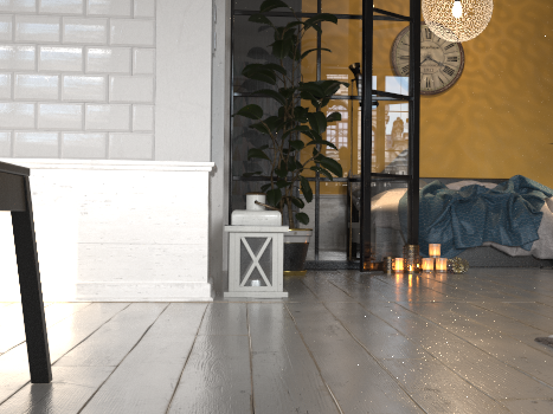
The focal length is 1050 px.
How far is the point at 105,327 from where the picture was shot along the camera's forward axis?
3.47 m

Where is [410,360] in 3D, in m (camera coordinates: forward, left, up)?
(2.64, -0.34, -0.39)

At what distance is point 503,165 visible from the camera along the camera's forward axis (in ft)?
33.1

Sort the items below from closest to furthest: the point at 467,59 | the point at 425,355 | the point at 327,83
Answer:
1. the point at 425,355
2. the point at 327,83
3. the point at 467,59

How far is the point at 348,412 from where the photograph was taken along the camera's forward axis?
1926 mm

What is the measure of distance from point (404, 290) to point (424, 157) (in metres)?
4.91

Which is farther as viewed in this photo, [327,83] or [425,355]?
[327,83]

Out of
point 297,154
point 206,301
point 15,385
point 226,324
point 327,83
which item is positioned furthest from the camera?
point 297,154

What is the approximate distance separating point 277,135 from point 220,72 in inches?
88.9

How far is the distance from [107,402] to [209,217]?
2641 mm

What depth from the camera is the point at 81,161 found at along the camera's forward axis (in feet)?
14.8

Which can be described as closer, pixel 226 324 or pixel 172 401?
pixel 172 401

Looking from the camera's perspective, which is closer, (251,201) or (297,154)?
(251,201)

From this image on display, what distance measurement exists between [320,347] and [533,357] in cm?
61

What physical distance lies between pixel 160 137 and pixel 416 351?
2.03m

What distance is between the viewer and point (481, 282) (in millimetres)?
5989

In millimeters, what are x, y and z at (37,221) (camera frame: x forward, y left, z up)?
(4526, 990, -63)

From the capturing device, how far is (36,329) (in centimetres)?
227

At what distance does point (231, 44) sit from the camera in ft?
24.1

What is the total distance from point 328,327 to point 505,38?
7.23 m

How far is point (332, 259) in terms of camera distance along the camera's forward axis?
736 cm

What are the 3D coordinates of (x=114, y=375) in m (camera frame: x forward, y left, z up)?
(2.41, 0.36, -0.38)

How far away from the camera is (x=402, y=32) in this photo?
23.7ft
